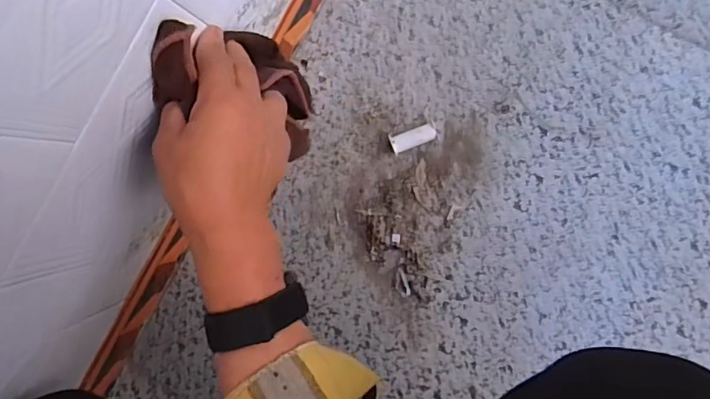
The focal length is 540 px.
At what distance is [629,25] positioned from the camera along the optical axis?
1.743ft

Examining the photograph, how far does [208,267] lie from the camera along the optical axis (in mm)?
314

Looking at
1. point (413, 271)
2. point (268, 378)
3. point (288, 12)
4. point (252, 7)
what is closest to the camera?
point (268, 378)

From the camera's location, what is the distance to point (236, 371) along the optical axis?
1.031 ft

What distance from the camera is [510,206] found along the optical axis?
555 mm

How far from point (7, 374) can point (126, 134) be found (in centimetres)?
19.5

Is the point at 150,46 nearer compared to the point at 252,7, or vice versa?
the point at 150,46

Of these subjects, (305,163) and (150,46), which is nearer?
(150,46)

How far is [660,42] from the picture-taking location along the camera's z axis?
0.528m

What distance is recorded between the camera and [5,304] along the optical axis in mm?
346

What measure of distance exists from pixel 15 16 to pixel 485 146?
1.423ft

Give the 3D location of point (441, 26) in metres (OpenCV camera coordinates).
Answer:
(0.093, -0.186, 0.556)

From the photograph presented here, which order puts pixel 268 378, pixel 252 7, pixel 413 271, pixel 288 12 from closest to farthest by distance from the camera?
pixel 268 378 → pixel 252 7 → pixel 288 12 → pixel 413 271

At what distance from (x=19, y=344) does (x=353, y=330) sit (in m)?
0.307

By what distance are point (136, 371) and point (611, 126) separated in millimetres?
574

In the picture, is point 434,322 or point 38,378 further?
point 434,322

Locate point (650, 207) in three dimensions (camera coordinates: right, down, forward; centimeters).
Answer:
(29.7, 0.7, 53.6)

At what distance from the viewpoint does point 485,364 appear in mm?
568

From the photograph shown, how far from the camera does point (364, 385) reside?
1.081 feet

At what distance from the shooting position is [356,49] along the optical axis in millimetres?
567

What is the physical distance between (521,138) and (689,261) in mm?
203

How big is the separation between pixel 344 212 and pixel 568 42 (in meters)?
0.294

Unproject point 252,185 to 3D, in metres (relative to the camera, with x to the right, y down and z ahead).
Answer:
(-0.064, -0.010, 0.336)
